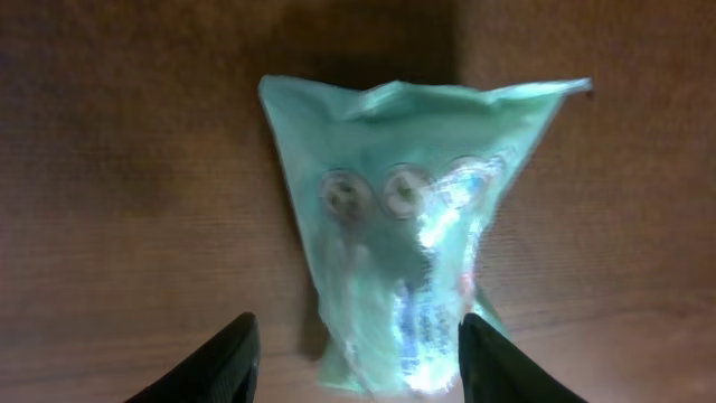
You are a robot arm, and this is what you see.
Q1. Give me the range from the camera to the spot at pixel 169,196.
A1. ~10.9 cm.

Q2. How far is the spot at pixel 552,132 from where the picture was taken?
A2. ~14.1 cm.

Q3. Of the spot at pixel 151,294 and the spot at pixel 516,277, which is a longer way from the camera?
A3. The spot at pixel 516,277.

Q4. Find the depth of the spot at pixel 641,291.
A4. ~21.0 cm.

Q5. how far away is the spot at pixel 493,166 from the camera in this shot
A5. ~9.7 cm.

Q6. Give me the range from the camera to the spot at pixel 231,337.
A6. ~7.8 cm.

Q7. If I drew a straight line from the spot at pixel 493,166 to the spot at pixel 169,196, how long would it be?
A7. ~9.4 cm.

